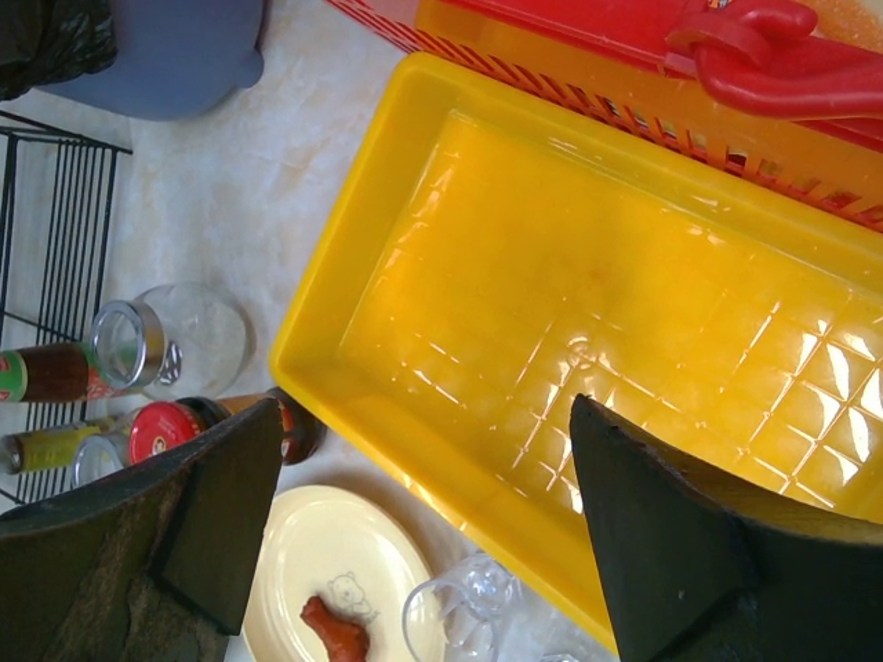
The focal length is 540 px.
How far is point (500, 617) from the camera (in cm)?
37.8
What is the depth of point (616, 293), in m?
0.346
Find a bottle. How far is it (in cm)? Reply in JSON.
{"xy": [173, 344], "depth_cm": 41.3}
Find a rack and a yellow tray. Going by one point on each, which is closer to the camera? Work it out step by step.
Rack: at (60, 173), depth ≈ 60.8 cm
Yellow tray: at (519, 255), depth ≈ 37.5 cm
Compare the depths: 37.5 < 60.8
Closer to the camera: yellow tray
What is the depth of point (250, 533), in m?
0.121
